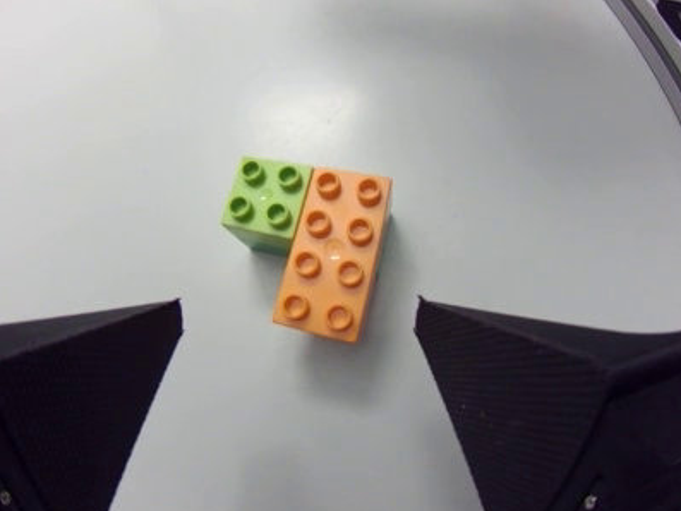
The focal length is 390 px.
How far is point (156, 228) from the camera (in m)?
0.204
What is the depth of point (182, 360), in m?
0.175
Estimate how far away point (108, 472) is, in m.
0.063
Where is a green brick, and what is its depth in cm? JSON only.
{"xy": [263, 210], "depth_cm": 15.2}
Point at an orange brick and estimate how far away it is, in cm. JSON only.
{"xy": [326, 282], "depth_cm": 13.6}
